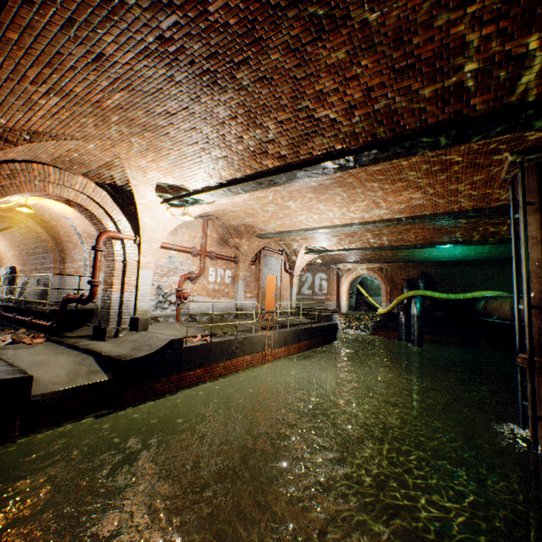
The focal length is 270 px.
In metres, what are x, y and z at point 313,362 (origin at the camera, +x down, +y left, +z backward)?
(5.09, -2.39, -15.14)

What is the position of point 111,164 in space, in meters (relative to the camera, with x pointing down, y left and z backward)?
(-2.73, 4.10, -6.96)

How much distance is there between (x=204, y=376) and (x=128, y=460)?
2700 mm

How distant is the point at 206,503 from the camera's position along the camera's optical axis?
26.0ft

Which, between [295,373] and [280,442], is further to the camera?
[295,373]

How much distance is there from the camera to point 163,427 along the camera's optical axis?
726cm

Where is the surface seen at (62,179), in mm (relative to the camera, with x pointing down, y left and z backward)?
(-2436, 5585, -7250)

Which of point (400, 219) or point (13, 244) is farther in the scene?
point (13, 244)

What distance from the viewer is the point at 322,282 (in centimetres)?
2656

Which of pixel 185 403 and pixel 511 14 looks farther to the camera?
pixel 185 403

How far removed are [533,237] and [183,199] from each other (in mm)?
8516

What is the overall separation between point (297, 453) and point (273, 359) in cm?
382

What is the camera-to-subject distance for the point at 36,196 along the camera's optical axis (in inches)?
287

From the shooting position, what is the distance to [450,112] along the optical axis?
4.20 metres

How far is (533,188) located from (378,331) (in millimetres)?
17011

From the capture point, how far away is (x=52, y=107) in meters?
4.75

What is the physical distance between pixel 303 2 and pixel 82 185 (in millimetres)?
7362

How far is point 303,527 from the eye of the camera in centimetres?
800

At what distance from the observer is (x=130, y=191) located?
785cm

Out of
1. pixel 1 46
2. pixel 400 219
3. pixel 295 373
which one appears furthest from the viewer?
pixel 295 373

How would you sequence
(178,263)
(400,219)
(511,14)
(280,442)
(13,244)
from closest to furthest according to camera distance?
(511,14) → (400,219) → (178,263) → (280,442) → (13,244)

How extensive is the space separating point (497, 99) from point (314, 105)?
2615 millimetres

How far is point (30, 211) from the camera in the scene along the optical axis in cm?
919
